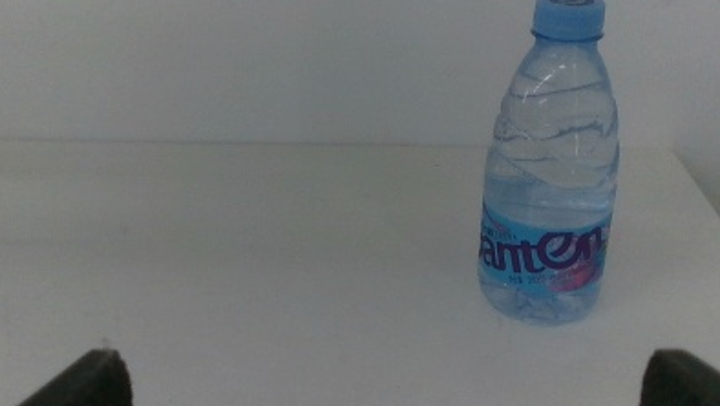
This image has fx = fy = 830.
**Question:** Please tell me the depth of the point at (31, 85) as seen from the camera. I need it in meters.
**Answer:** Around 0.639 meters

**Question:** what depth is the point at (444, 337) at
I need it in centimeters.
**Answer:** Around 44.1 centimeters

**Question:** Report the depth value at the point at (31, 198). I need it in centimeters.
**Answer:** Around 56.8 centimeters

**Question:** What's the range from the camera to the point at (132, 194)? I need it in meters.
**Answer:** Around 0.576 meters

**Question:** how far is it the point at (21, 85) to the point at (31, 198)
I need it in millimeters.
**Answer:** Around 119 millimeters

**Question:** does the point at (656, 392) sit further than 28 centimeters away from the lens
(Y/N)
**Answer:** N

